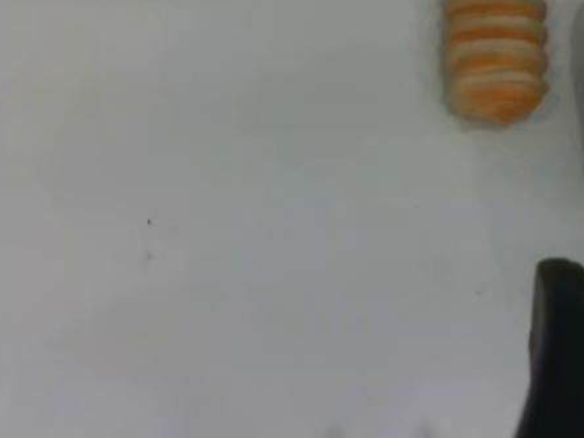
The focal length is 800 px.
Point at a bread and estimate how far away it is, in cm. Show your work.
Location: (495, 7)
Opposite edges: (444, 16), (544, 16)
Size in the image = 544 - 444 = 100 px
Physical size: about 6.2 cm
Depth = focal length * physical size / size in the image = 800 * 6.2 / 100 = 49.6 cm
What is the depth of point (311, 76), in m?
0.511
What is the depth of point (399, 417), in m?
0.435
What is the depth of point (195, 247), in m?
0.464
